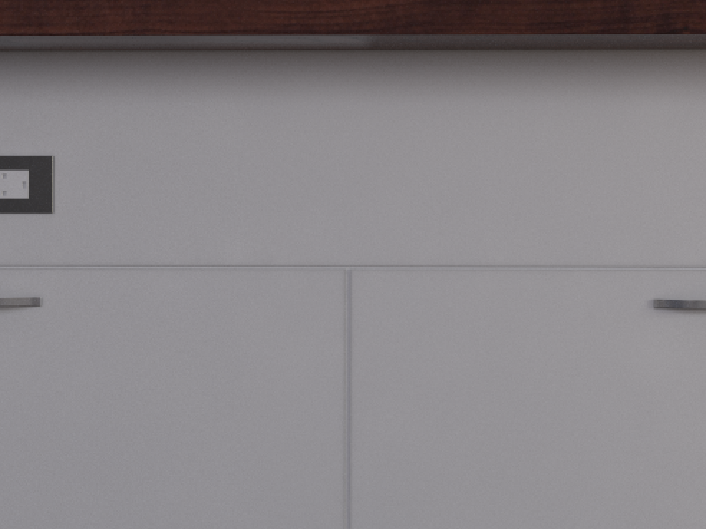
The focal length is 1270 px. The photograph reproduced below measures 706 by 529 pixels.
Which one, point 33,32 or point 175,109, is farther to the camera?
point 175,109

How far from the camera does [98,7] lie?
141 cm

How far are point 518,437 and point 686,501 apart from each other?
0.68ft

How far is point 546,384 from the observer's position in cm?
146

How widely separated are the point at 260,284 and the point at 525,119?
364 millimetres

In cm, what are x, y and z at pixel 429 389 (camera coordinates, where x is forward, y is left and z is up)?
(148, -9, -15)

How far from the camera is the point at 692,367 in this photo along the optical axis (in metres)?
1.44

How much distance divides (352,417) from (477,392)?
0.49 feet

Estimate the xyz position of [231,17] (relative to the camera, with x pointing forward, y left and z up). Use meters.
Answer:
(1.39, 0.13, 0.27)

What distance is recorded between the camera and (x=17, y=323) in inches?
61.3

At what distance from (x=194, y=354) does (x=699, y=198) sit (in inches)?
24.2

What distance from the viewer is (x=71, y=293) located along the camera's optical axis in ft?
5.08

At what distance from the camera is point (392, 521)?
4.91 ft

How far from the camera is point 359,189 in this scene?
1.49 metres

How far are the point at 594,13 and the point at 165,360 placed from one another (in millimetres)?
640

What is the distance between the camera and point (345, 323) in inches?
59.0

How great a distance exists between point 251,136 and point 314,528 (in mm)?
463

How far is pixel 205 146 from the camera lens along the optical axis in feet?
4.97

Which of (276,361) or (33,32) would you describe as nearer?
(33,32)

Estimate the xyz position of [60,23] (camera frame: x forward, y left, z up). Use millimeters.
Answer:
(1416, 312, 261)
